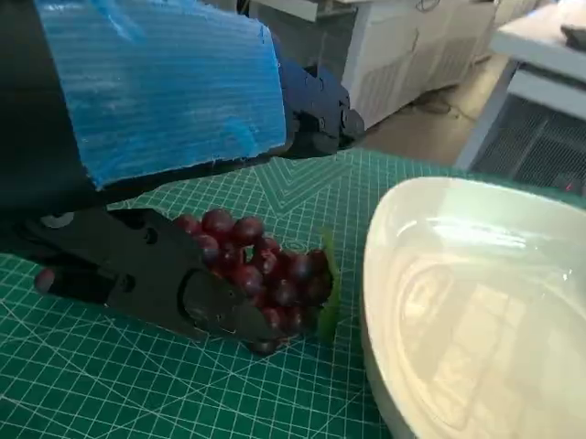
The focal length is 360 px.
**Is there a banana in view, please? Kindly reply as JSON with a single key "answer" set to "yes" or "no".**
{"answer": "no"}

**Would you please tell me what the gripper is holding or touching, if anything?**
The gripper appears to be touching a bunch of dark red grapes.

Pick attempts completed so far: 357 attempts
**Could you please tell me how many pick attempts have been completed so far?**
357 attempts

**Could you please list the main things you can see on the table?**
Red grapes, a white bowl, a green cutting mat

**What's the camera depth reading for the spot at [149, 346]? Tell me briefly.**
Relative to the camera, the spot at [149, 346] sits at a depth of 20.3 cm.

